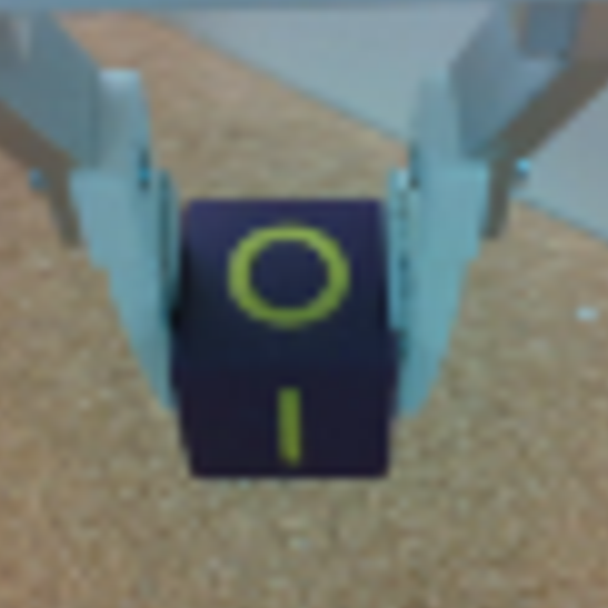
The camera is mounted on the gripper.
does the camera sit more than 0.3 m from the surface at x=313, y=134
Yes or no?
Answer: Yes.
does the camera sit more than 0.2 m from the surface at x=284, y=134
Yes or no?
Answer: Yes.
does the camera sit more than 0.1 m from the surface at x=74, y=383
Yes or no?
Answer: Yes.
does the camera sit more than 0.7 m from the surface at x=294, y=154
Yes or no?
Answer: No.
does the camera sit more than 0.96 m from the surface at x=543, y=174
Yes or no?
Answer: No.
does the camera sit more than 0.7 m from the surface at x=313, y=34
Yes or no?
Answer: No.
